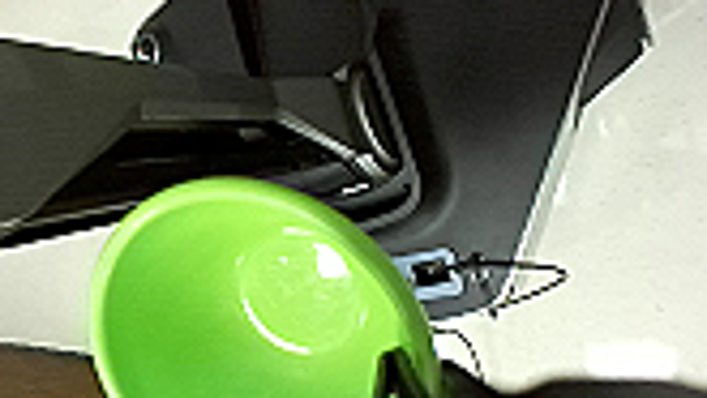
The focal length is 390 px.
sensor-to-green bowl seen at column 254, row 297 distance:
7 in
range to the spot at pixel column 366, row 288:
6 in
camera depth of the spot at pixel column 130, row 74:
8 in
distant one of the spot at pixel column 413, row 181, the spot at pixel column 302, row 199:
the spot at pixel column 413, row 181
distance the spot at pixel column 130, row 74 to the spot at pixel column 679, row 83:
27 in
